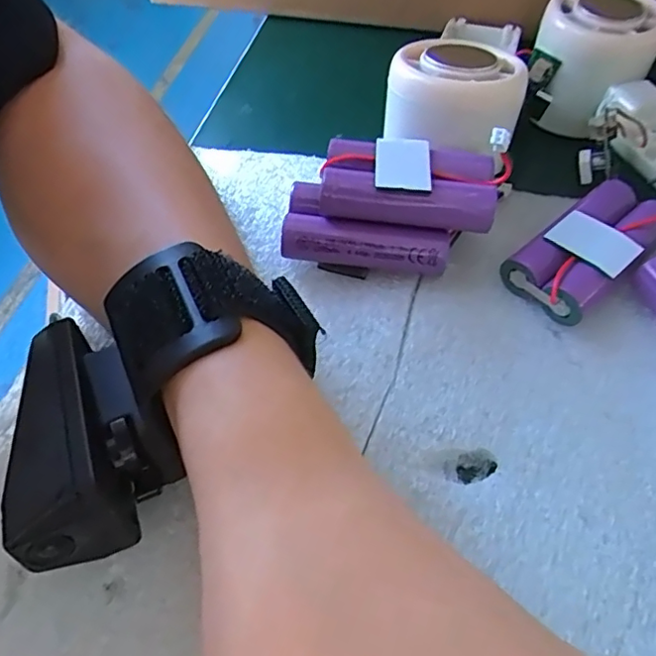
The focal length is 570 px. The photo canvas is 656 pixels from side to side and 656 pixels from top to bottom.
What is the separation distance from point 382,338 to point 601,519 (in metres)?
0.093

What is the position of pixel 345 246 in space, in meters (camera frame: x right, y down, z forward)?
(0.007, -0.032, 0.223)

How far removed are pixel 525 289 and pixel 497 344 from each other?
1.02 inches

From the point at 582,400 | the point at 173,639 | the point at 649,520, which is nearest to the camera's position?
the point at 173,639

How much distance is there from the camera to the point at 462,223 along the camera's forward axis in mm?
219

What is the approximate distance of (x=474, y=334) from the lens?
0.712 ft

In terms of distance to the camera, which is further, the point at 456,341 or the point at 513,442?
the point at 456,341

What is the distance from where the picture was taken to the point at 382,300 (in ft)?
0.738

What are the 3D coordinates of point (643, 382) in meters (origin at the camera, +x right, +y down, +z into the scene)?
(0.113, 0.019, 0.204)

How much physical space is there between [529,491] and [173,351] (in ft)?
0.398

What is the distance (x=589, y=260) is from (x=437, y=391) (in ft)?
0.248

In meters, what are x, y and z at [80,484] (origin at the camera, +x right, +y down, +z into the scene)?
(-0.060, 0.038, 0.139)

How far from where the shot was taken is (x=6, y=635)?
0.161m

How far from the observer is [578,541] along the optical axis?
0.175 metres

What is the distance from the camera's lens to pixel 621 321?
21.8 centimetres

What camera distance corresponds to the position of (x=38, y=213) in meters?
0.198

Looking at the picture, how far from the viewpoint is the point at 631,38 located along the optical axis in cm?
26.3

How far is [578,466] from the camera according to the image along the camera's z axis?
0.616 ft

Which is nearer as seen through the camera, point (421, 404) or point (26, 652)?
point (26, 652)

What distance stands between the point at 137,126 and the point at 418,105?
11.0 centimetres

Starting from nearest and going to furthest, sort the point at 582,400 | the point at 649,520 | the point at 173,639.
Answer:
the point at 173,639 < the point at 649,520 < the point at 582,400

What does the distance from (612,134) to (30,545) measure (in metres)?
0.261
